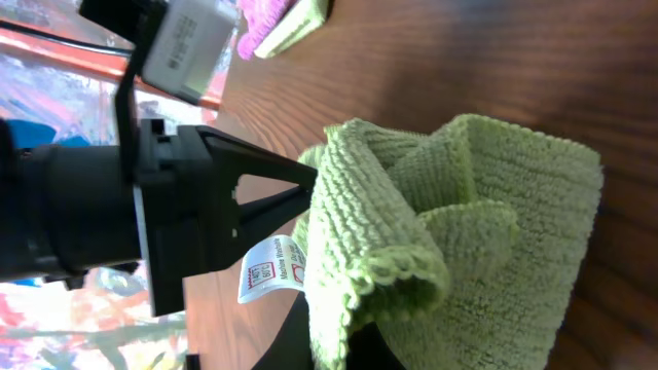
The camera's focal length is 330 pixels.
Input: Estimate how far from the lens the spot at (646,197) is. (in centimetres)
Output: 9.9 centimetres
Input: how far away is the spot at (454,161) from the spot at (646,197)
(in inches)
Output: 2.2 inches
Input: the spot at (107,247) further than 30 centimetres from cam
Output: no
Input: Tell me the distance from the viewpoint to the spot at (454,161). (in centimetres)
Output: 10.7 centimetres
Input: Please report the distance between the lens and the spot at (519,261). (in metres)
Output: 0.104 metres
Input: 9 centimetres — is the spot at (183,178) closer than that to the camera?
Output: no
